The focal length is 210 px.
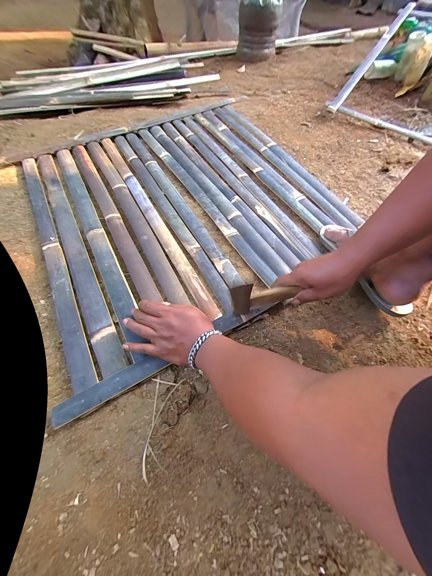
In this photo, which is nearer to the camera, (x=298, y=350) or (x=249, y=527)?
(x=249, y=527)

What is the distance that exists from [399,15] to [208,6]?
3.607ft

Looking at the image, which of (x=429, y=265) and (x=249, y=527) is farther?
(x=429, y=265)

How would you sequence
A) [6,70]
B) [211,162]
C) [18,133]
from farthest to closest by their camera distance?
[6,70] → [18,133] → [211,162]

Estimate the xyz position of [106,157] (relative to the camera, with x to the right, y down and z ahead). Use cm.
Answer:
(-37.3, -44.4, 70.1)

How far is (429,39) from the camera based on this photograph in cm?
89.3

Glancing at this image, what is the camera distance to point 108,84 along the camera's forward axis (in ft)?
3.381

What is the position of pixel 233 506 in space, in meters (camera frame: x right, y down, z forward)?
(0.023, 0.300, 0.283)

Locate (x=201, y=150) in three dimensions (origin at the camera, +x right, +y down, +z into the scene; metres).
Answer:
(-0.053, -0.489, 0.732)

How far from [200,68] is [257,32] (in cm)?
41.2

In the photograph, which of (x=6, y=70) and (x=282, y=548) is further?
(x=6, y=70)

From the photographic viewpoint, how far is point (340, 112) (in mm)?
911

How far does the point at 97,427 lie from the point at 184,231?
17.08 inches

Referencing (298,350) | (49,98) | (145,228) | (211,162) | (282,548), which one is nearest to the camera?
(282,548)

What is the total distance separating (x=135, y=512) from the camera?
0.279m

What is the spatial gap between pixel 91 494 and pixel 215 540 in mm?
177

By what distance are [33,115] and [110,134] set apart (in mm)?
481

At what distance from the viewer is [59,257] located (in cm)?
48.1

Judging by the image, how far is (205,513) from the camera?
282 mm

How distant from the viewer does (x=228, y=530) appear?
27.3 centimetres

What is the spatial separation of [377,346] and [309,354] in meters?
0.141

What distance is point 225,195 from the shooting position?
608mm

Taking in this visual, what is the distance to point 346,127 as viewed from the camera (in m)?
0.885
